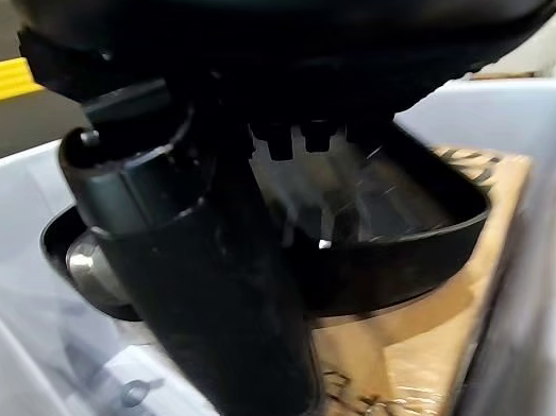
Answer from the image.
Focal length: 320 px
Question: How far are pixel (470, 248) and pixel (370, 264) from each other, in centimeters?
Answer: Roughly 3.9 centimeters.

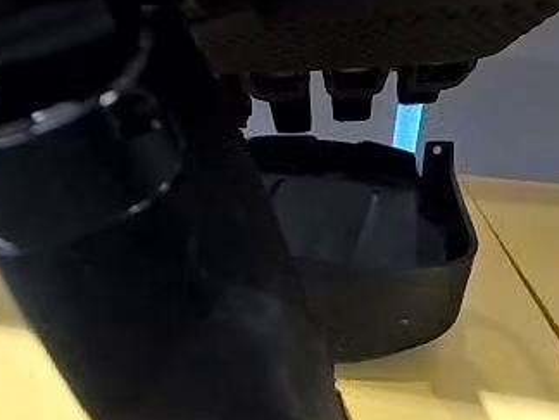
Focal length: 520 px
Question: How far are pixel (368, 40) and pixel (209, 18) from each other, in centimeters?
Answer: Roughly 2.1 centimeters.

